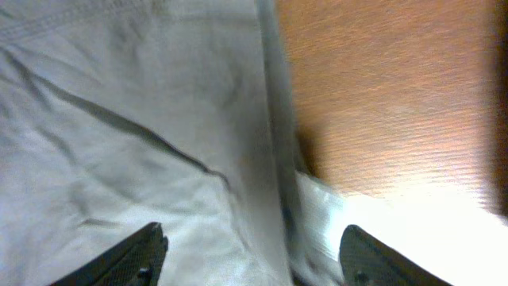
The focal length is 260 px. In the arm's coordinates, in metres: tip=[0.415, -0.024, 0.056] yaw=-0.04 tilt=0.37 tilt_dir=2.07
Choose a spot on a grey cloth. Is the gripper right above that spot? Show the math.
Grey cloth: pixel (147, 116)
Going straight down, the gripper lands at: (273, 185)
Gap right in the image ≈ -0.086 m
Gap up in the image ≈ 0.043 m
Image right, in the arm's axes = (cos(yaw), sin(yaw)) = (cos(-0.04), sin(-0.04)) = (0.999, -0.040)
Image up, in the arm's axes = (-sin(yaw), cos(yaw)) = (0.040, 0.999)
Move = gap right × image right + gap up × image up = -0.086 × (0.999, -0.040) + 0.043 × (0.040, 0.999) = (-0.084, 0.046) m
New position = tip + move = (0.415, -0.024) + (-0.084, 0.046) = (0.331, 0.022) m
Distance to move = √((-0.084)² + 0.046²) = 0.096 m
Lined up (within 0.02 m)? 0.096 ≥ 0.02, so no
